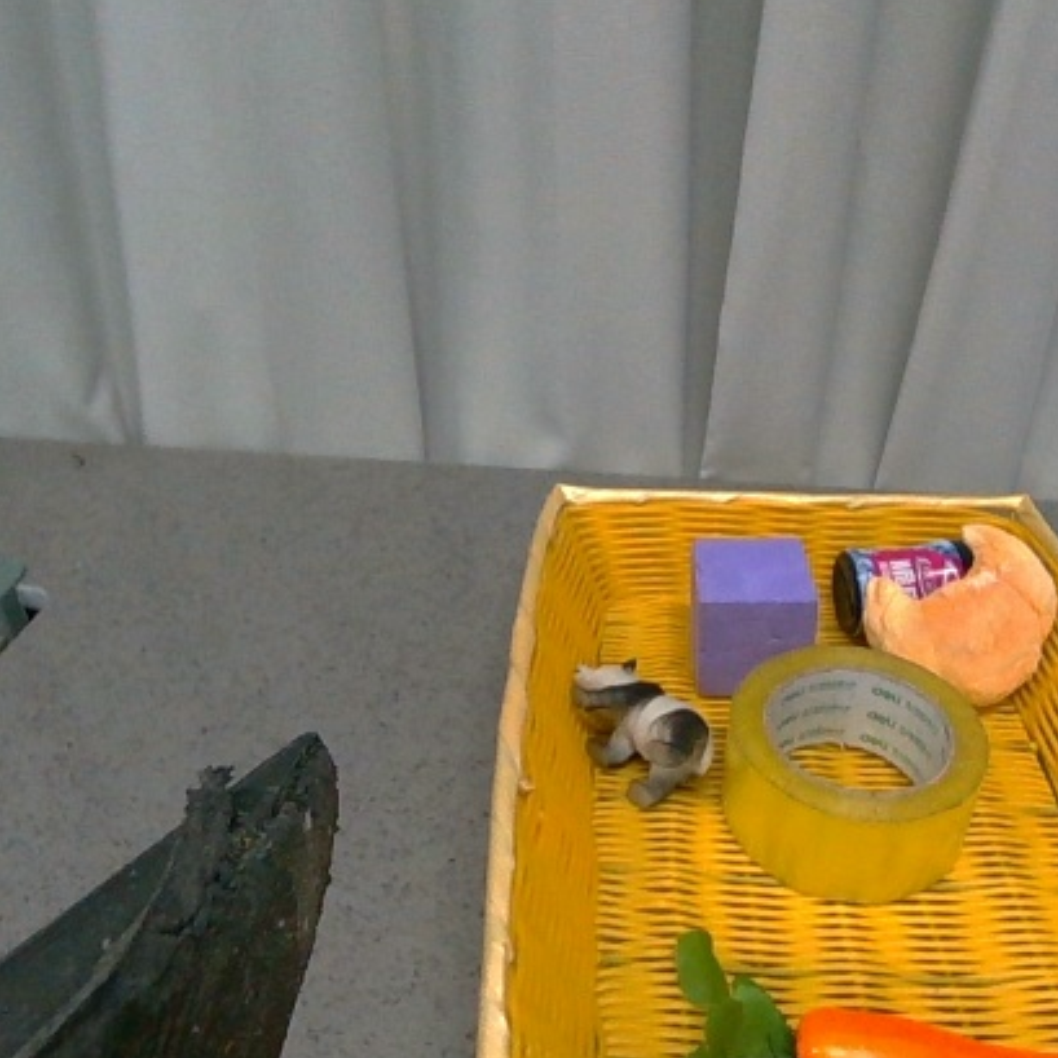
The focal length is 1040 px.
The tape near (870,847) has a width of 4 in.
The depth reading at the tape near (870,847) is 16 in.
